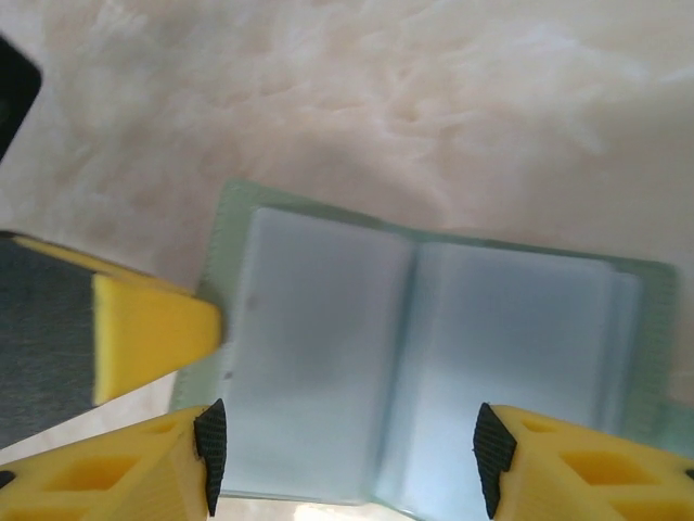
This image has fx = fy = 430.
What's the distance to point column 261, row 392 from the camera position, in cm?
~14 centimetres
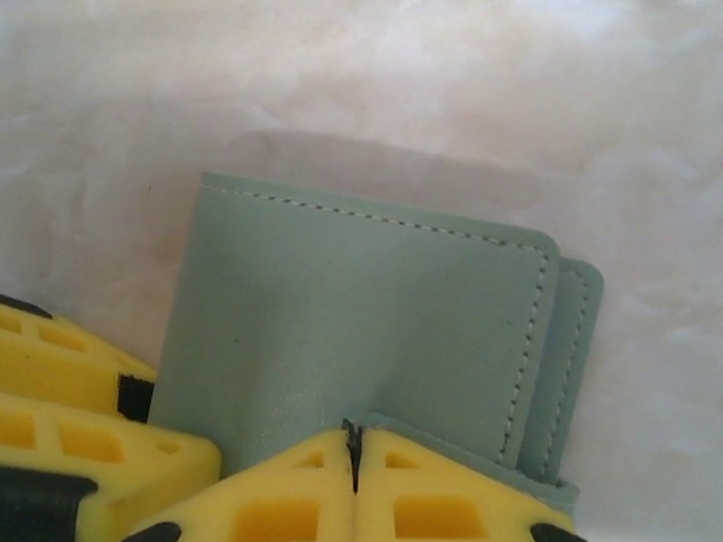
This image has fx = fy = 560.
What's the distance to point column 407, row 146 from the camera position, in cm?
~12 centimetres
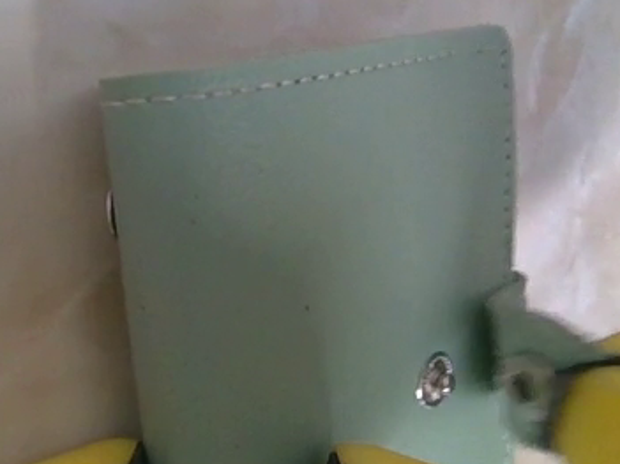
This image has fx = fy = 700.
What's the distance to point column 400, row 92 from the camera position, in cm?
~10 centimetres
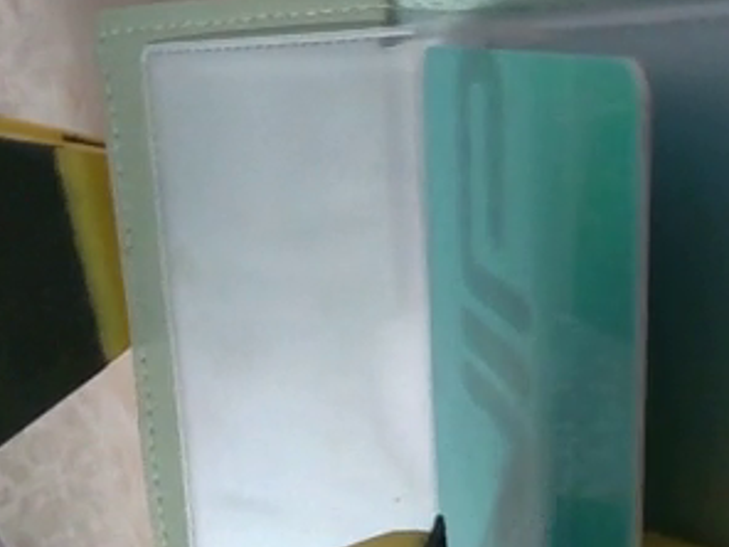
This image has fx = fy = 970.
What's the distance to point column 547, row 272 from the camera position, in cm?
~7 centimetres
